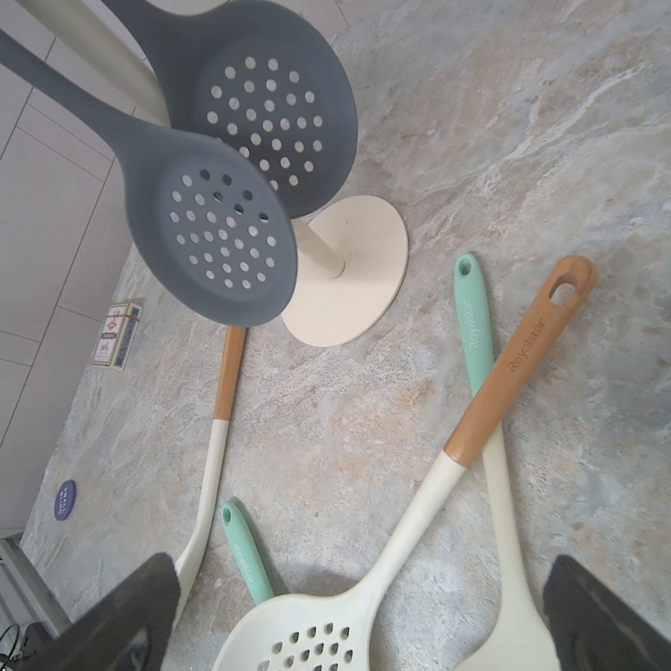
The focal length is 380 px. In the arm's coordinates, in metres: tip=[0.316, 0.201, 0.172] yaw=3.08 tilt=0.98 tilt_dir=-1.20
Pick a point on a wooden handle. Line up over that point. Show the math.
Wooden handle: at (544, 322)
Spot straight below the gripper: (503, 545)
Offset right in the picture: about 0.044 m
Offset up in the picture: about 0.106 m
Picture right, in the arm's axes = (cos(yaw), sin(yaw)) = (cos(3.08), sin(3.08)) = (-0.998, 0.062)
Picture up, in the arm's axes = (-sin(yaw), cos(yaw)) = (-0.062, -0.998)
Move = offset right * picture right + offset up * picture up = 0.044 * (-0.998, 0.062) + 0.106 * (-0.062, -0.998) = (-0.050, -0.103) m
Goal = tip + move = (0.316, 0.201) + (-0.050, -0.103) = (0.266, 0.098) m
Distance to move = sqrt((-0.050)^2 + (-0.103)^2) = 0.114 m
Lined up before the move (within 0.02 m)? 0.114 >= 0.02, so no
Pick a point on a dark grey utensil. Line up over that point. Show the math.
Dark grey utensil: at (209, 220)
Spot straight below the gripper: (503, 545)
Offset right in the picture: about -0.092 m
Offset up in the picture: about 0.145 m
Picture right, in the arm's axes = (cos(yaw), sin(yaw)) = (cos(3.08), sin(3.08)) = (-0.998, 0.062)
Picture up, in the arm's axes = (-sin(yaw), cos(yaw)) = (-0.062, -0.998)
Move = offset right * picture right + offset up * picture up = -0.092 * (-0.998, 0.062) + 0.145 * (-0.062, -0.998) = (0.083, -0.150) m
Goal = tip + move = (0.316, 0.201) + (0.083, -0.150) = (0.399, 0.051) m
Distance to move = sqrt(0.083^2 + (-0.150)^2) = 0.171 m
Lined up before the move (within 0.02 m)? 0.171 >= 0.02, so no
